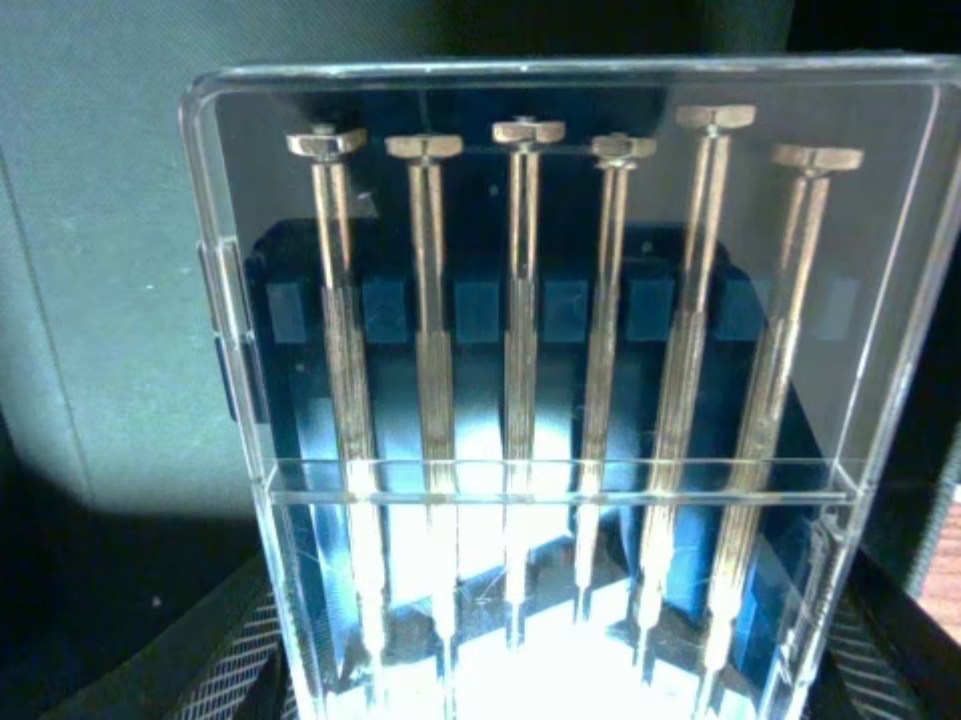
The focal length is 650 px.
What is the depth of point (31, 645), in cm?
17.7
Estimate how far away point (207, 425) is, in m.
0.17
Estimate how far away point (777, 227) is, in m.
0.06
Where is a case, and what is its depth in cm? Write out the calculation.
Position in the image: (575, 267)
Edge pixels: (228, 394), (905, 385)
Size in pixels = √((905 − 228)² + (394 − 385)²) = 677 px
Actual size ≈ 7.1 cm
Depth = focal length × actual size / size in pixels = 650 × 7.1 / 677 = 6.8 cm
